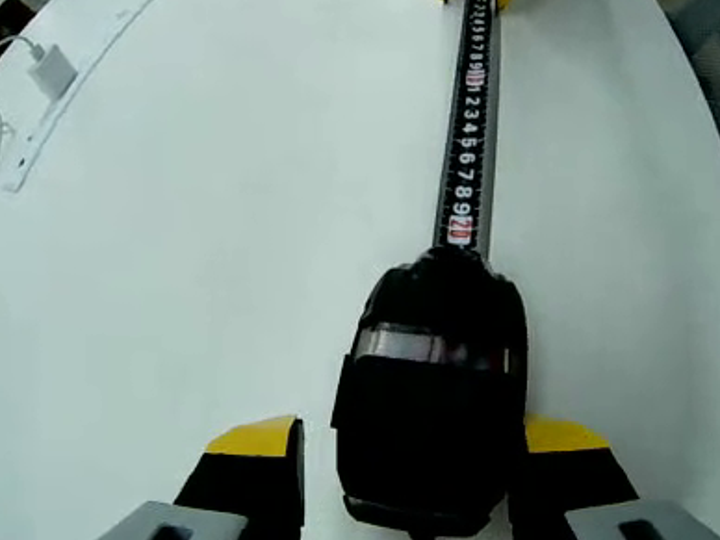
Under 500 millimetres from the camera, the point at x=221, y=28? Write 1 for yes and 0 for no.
1
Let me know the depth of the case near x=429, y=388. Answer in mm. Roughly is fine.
Somewhere near 77 millimetres.
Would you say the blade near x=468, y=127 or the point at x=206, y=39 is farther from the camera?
It's the point at x=206, y=39.
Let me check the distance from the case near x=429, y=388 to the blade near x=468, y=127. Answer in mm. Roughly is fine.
Looks like 157 millimetres.
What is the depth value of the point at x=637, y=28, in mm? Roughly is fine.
215 millimetres from the camera.
